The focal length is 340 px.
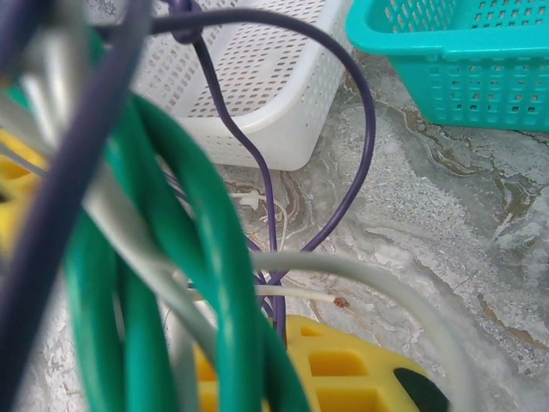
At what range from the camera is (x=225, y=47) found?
0.438m

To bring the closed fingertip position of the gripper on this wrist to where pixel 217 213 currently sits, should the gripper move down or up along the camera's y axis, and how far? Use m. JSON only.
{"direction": "up", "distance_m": 0.034}

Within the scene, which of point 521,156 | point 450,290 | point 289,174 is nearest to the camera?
point 450,290

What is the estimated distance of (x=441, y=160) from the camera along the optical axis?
0.807 feet

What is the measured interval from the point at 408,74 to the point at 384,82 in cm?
10.2

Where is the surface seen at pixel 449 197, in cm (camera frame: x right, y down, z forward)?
(12.0, -0.6, 23.0)

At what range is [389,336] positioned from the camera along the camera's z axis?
20.4 cm

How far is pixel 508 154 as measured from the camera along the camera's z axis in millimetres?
228

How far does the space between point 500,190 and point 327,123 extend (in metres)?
0.152

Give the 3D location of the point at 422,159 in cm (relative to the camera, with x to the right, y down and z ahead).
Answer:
(11.1, -3.6, 25.3)

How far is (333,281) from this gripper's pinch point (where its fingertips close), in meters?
0.148

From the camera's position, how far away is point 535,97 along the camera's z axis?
18.8cm

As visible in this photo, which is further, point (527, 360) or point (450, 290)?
point (450, 290)

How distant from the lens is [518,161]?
22.3 cm

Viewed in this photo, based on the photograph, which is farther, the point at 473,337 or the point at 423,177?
the point at 423,177

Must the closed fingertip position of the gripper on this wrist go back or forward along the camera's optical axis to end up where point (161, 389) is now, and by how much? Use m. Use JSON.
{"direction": "back", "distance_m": 0.037}

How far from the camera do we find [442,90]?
8.28 inches

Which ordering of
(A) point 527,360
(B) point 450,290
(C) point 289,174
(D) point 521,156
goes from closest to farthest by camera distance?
(A) point 527,360
(B) point 450,290
(D) point 521,156
(C) point 289,174

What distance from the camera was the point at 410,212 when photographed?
0.776 feet

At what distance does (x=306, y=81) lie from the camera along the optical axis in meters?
0.189

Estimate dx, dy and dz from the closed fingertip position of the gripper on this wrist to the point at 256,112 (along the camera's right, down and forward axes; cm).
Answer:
(-1.2, -8.9, 9.7)

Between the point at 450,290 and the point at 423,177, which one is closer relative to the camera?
the point at 450,290

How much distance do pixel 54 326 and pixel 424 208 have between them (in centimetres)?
35.6

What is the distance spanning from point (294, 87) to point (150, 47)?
0.268 metres

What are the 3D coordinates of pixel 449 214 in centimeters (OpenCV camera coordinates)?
(11.8, 0.5, 22.5)

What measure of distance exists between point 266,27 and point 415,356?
0.402 metres

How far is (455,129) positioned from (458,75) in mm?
74
